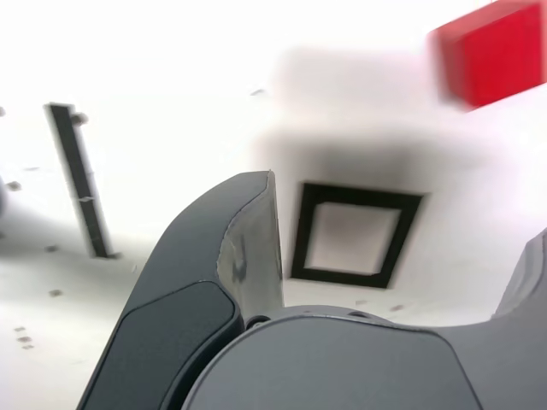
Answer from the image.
Q: Does the point at (120,226) or the point at (43,382) sit farther from the camera? Answer in a sentence.
A: Checking the point at (120,226) against the point at (43,382), the farther from the camera turns out to be the point at (43,382).
Q: depth check: the point at (109,46) vs the point at (515,53), which is farther
Answer in a sentence.
A: In this photo, of the point at (109,46) and the point at (515,53), the more distant one is the point at (109,46).
Q: In terms of distance to the camera, which is greater: the point at (285,232) or the point at (44,338)? Answer in a sentence.
A: Between the point at (285,232) and the point at (44,338), the object deeper in the scene is the point at (44,338).
Q: What's the depth of the point at (526,193) in this frame, in inches? Answer in a sentence.
A: The depth at the point at (526,193) is 9.7 inches.
Q: Give an estimate of the distance between the point at (285,232) and the point at (515,53). In inches, please. Answer in a sentence.
A: From the point at (285,232) to the point at (515,53) it is 7.5 inches.
